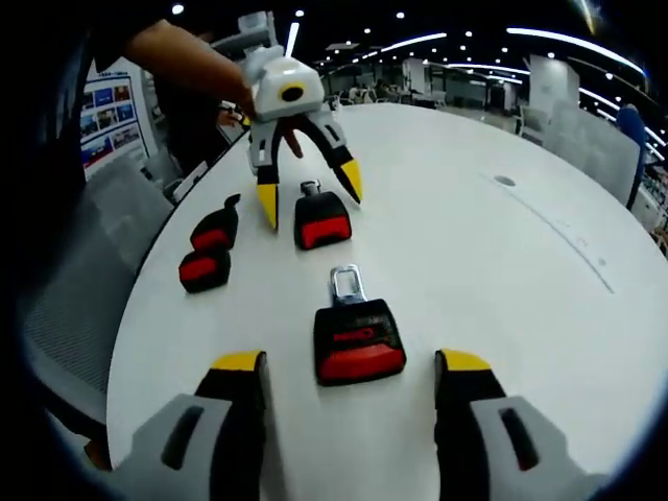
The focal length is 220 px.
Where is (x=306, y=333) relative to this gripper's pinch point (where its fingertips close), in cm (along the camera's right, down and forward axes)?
(-2.9, -0.7, 2.0)

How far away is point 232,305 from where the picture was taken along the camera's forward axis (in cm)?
17.0

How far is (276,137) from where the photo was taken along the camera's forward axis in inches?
8.60

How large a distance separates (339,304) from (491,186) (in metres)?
0.30

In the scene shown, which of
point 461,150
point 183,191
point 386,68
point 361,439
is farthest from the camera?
point 386,68

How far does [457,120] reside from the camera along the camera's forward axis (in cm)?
74.7

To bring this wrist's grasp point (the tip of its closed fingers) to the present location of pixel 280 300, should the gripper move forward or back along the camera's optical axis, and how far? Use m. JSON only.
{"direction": "forward", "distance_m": 0.044}

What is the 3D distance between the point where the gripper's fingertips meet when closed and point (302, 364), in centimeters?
3.1

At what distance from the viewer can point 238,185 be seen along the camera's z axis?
0.38 meters

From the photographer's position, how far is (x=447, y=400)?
6.5 cm

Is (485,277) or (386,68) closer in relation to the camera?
(485,277)

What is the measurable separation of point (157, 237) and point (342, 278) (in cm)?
35.9

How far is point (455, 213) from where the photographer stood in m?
0.23

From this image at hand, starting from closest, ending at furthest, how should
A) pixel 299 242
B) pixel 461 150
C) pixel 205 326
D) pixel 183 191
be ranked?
1. pixel 205 326
2. pixel 299 242
3. pixel 461 150
4. pixel 183 191

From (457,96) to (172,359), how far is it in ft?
21.07

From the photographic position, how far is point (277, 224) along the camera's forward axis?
233 mm

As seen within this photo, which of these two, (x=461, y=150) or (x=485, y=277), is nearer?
(x=485, y=277)

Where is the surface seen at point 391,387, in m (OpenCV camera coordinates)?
(0.030, 0.079, 0.111)

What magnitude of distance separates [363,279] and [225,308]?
0.12m

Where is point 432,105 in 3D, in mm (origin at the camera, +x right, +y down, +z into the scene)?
(2209, -3612, 4087)

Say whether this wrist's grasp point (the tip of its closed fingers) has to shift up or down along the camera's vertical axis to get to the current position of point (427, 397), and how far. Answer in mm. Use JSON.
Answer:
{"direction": "down", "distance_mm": 22}

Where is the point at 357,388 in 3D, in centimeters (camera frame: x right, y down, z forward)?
(1.0, 8.0, 11.3)

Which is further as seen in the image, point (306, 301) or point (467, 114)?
point (467, 114)

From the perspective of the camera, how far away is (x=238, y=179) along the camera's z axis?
41.0 cm

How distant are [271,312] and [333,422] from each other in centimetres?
9.5

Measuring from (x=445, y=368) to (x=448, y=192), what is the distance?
0.821 ft

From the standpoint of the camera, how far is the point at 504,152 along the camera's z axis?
16.32 inches
